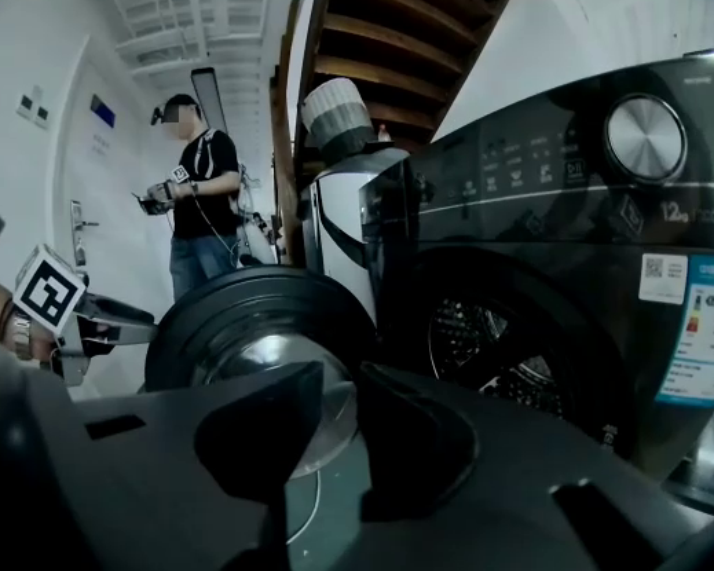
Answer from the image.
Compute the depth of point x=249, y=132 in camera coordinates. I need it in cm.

237.8 centimetres

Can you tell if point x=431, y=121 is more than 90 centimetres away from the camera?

yes

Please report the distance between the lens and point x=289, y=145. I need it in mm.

1516 millimetres

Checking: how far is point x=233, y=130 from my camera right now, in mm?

2195 millimetres

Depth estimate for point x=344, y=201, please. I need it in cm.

77.5 centimetres

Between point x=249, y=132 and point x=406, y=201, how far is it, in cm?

340.0 centimetres

